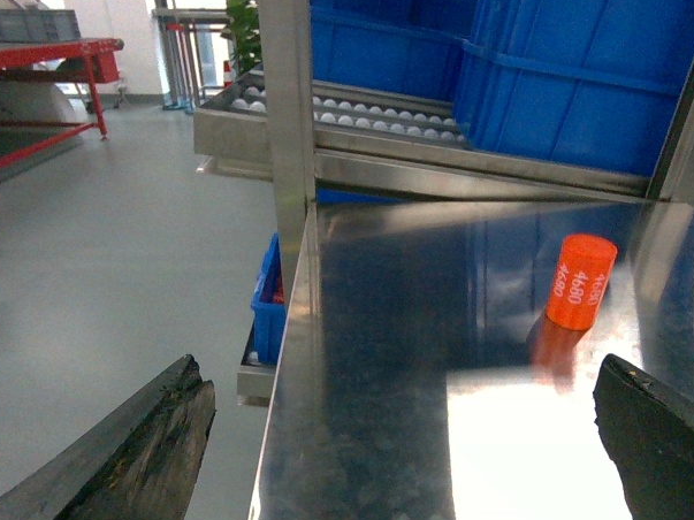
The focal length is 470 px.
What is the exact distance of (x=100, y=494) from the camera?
0.066 metres

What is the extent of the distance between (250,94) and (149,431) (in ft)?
3.556

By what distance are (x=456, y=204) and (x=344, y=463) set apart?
0.505 metres

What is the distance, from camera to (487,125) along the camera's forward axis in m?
0.797

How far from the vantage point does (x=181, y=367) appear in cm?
9.1

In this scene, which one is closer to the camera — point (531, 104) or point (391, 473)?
point (391, 473)

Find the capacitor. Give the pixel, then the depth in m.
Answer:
[580,283], 0.420 m

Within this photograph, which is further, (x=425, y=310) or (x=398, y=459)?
(x=425, y=310)

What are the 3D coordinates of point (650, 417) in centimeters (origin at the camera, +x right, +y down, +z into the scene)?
(5.5, 2.8, 8.1)

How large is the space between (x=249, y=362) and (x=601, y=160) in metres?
0.832

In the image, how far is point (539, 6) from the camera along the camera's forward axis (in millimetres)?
699

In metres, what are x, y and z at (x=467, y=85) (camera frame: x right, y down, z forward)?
(0.241, -0.350, 0.930)

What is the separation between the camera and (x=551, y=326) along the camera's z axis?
0.448 m

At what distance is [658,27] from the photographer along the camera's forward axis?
0.698m

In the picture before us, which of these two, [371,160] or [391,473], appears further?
[371,160]

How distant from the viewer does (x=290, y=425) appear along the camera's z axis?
1.133 ft

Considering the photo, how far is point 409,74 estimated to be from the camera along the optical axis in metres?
1.199

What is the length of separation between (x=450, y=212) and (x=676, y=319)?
0.331 meters
